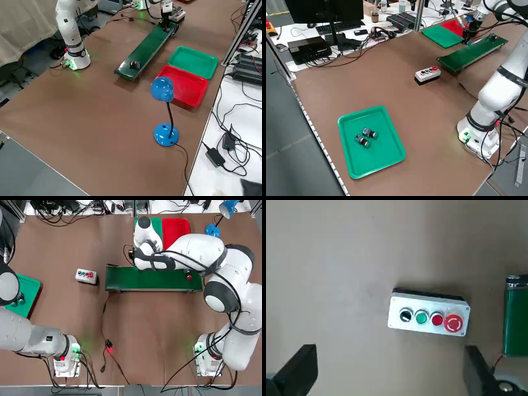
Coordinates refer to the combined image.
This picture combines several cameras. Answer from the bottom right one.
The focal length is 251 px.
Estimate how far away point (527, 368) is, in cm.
62.7
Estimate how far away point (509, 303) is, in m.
0.53
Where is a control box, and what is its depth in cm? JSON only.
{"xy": [429, 312], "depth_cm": 52.7}
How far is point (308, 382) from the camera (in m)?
0.13
